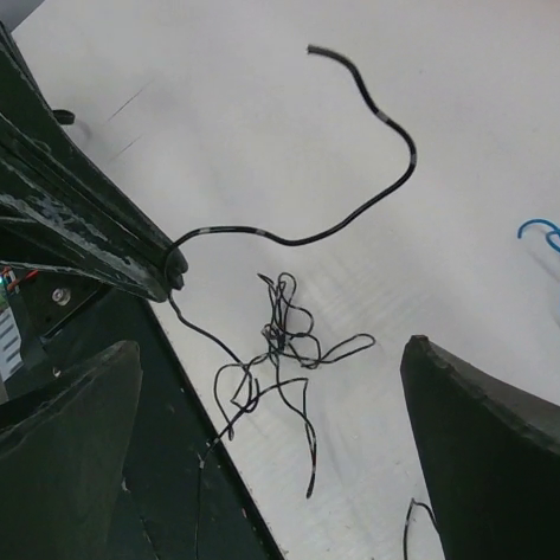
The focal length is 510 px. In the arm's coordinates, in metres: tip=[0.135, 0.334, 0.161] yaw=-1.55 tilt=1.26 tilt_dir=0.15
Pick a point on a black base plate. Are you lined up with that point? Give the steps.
Black base plate: at (175, 474)
Spot straight below the gripper: (380, 408)
Offset right in the image ~ -0.129 m
Offset up in the image ~ -0.033 m
Image right, in the arm's axes = (cos(yaw), sin(yaw)) = (cos(-1.55), sin(-1.55)) = (0.021, -1.000)
Image up, in the arm's axes = (-sin(yaw), cos(yaw)) = (1.000, 0.021)
Move = offset right * image right + offset up * image up = -0.129 * (0.021, -1.000) + (-0.033) * (1.000, 0.021) = (-0.036, 0.128) m
Goal = tip + move = (0.135, 0.334) + (-0.036, 0.128) = (0.099, 0.462) m
Distance to move = sqrt((-0.036)**2 + 0.128**2) = 0.133 m
Lined up (within 0.02 m)? 0.133 >= 0.02, so no
